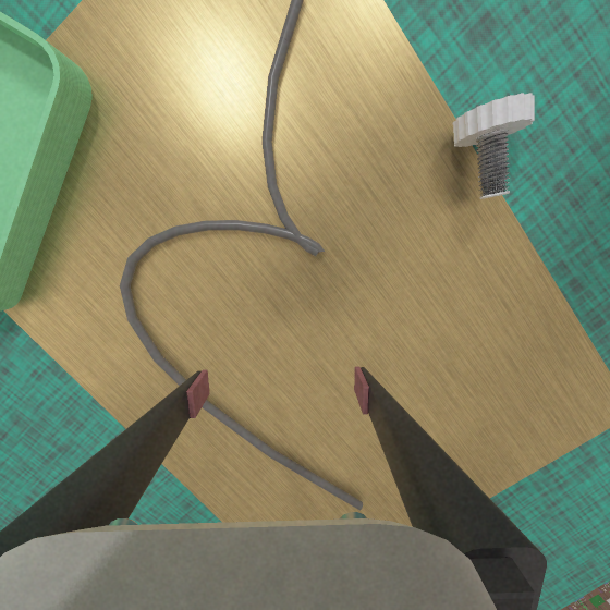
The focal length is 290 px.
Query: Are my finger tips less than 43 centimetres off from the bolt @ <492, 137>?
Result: Yes.
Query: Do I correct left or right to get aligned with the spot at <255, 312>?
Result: Left.
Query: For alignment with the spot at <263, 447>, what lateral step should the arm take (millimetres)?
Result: Left 21 millimetres.
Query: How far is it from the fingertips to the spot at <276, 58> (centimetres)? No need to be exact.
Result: 18 centimetres.
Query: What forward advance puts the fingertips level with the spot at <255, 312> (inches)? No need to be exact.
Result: 3 inches.
